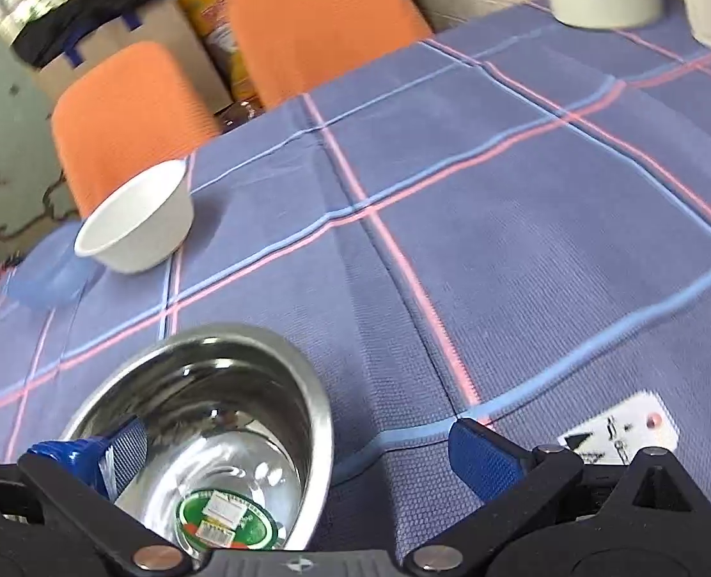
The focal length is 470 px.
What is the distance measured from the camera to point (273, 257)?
0.310 m

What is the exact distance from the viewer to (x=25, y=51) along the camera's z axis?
950 millimetres

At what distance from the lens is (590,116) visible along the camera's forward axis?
0.288 meters

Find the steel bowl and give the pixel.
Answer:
[208, 397]

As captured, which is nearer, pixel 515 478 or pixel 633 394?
pixel 515 478

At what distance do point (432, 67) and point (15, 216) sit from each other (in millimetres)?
1634

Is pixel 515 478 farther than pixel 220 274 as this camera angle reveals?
No

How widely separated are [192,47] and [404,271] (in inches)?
42.99

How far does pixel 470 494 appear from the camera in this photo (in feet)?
0.517

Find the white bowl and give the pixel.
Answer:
[137, 219]

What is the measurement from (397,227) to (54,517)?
244 millimetres

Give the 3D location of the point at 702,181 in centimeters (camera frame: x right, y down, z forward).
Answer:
(19.5, -6.0, 21.0)

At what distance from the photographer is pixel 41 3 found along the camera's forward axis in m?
0.998

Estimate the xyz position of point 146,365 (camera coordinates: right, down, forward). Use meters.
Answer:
(-0.082, 0.030, 0.175)

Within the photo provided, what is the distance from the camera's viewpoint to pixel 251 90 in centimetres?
117.8

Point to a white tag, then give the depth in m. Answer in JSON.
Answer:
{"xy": [616, 430], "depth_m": 0.151}

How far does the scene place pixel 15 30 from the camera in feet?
3.327

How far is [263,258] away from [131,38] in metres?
1.062

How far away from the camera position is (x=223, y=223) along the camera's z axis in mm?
371

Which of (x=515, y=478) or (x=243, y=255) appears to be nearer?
(x=515, y=478)
